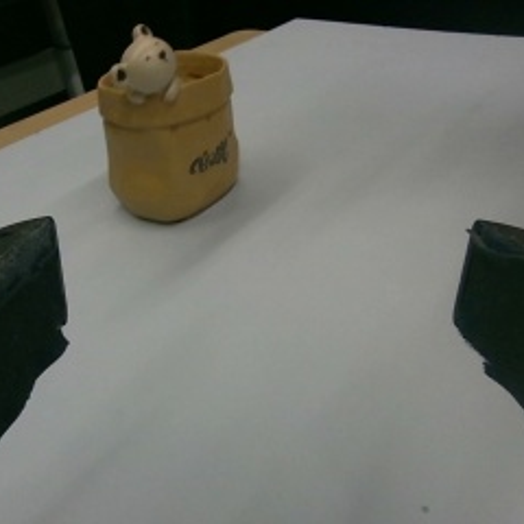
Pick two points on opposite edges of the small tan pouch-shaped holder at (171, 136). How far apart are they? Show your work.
True size ≈ 7.4 cm
Edge pixels: (107, 146), (232, 128)
Size in pixels = √((232 - 107)² + (146 - 128)²) = 126 px
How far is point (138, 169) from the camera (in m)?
0.267
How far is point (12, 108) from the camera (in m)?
1.695
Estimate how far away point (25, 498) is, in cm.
16.5
